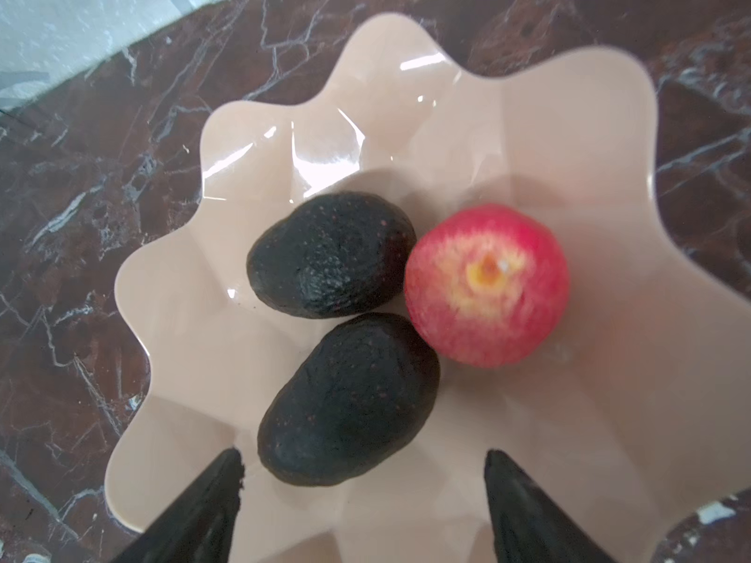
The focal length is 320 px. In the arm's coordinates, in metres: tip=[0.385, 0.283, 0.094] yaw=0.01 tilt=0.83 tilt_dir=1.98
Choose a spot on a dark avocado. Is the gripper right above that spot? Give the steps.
Dark avocado: at (352, 405)
Where the gripper would land: (387, 444)
Gap right in the picture ~ -0.011 m
Gap up in the picture ~ 0.014 m
Picture right, in the arm's axes = (cos(yaw), sin(yaw)) = (cos(0.01), sin(0.01)) = (1.000, 0.010)
Picture up, in the arm's axes = (-sin(yaw), cos(yaw)) = (-0.010, 1.000)
Move = gap right * picture right + gap up * picture up = -0.011 * (1.000, 0.010) + 0.014 * (-0.010, 1.000) = (-0.011, 0.014) m
Target = tip + move = (0.385, 0.283) + (-0.011, 0.014) = (0.374, 0.297) m
Distance to move = sqrt((-0.011)**2 + 0.014**2) = 0.018 m
Lined up (within 0.02 m)? 0.018 < 0.02, so yes
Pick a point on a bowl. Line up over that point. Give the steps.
Bowl: at (659, 407)
Where the gripper would land: (387, 444)
Gap right in the picture ~ 0.086 m
Gap up in the picture ~ 0.015 m
Picture right, in the arm's axes = (cos(yaw), sin(yaw)) = (cos(0.01), sin(0.01)) = (1.000, 0.010)
Picture up, in the arm's axes = (-sin(yaw), cos(yaw)) = (-0.010, 1.000)
Move = gap right * picture right + gap up * picture up = 0.086 * (1.000, 0.010) + 0.015 * (-0.010, 1.000) = (0.086, 0.016) m
Target = tip + move = (0.385, 0.283) + (0.086, 0.016) = (0.471, 0.299) m
Distance to move = sqrt(0.086**2 + 0.016**2) = 0.087 m
Lined up to begin with (within 0.02 m)? 0.087 >= 0.02, so no
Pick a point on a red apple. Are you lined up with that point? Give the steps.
Red apple: at (487, 280)
Where the gripper would land: (387, 444)
Gap right in the picture ~ 0.043 m
Gap up in the picture ~ 0.053 m
Picture right, in the arm's axes = (cos(yaw), sin(yaw)) = (cos(0.01), sin(0.01)) = (1.000, 0.010)
Picture up, in the arm's axes = (-sin(yaw), cos(yaw)) = (-0.010, 1.000)
Move = gap right * picture right + gap up * picture up = 0.043 * (1.000, 0.010) + 0.053 * (-0.010, 1.000) = (0.042, 0.053) m
Target = tip + move = (0.385, 0.283) + (0.042, 0.053) = (0.427, 0.336) m
Distance to move = sqrt(0.042**2 + 0.053**2) = 0.068 m
Lined up (within 0.02 m)? 0.068 >= 0.02, so no
